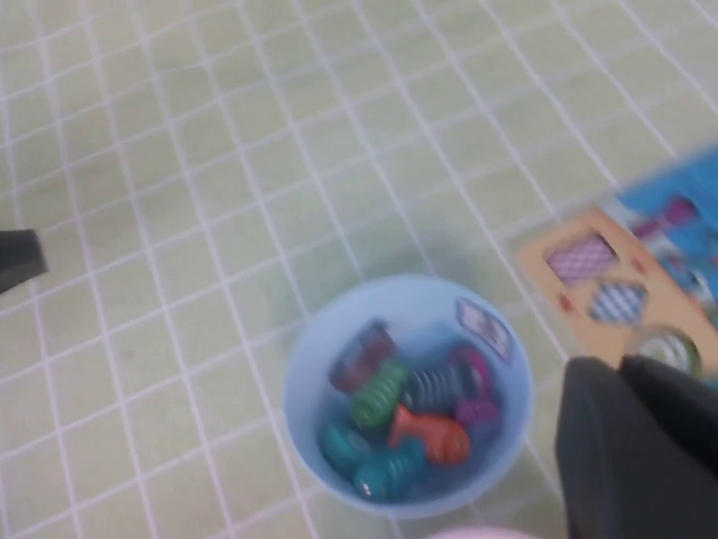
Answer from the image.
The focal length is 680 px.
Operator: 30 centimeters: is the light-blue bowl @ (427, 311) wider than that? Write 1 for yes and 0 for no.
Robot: 0
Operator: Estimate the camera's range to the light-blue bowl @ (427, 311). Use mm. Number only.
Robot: 369
